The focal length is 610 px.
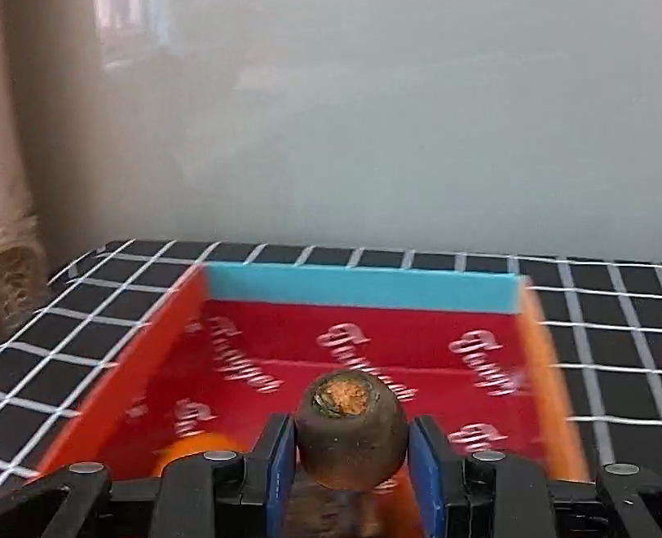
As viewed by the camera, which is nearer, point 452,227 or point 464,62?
point 464,62

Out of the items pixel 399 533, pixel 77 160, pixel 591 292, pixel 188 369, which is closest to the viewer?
pixel 399 533

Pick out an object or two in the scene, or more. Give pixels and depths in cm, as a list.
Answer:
- red box (159, 341): 26.7 cm

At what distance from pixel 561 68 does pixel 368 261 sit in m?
0.21

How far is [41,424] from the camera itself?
287mm

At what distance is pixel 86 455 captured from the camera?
0.20 metres

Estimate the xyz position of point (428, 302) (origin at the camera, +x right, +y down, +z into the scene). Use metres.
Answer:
(0.049, 0.017, 0.306)

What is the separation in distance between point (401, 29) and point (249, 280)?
0.25 meters

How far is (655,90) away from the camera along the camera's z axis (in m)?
0.42

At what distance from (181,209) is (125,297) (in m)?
0.15

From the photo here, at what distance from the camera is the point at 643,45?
0.41 metres

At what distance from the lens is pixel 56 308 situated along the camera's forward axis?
400 mm

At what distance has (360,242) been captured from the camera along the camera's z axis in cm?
52.5

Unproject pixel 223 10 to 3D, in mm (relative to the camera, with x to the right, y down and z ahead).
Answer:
(-90, -215, 468)

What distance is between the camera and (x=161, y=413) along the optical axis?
0.872 feet

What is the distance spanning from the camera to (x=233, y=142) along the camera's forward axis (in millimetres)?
513

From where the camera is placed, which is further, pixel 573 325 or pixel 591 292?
pixel 591 292

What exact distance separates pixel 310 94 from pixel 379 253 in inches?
5.59
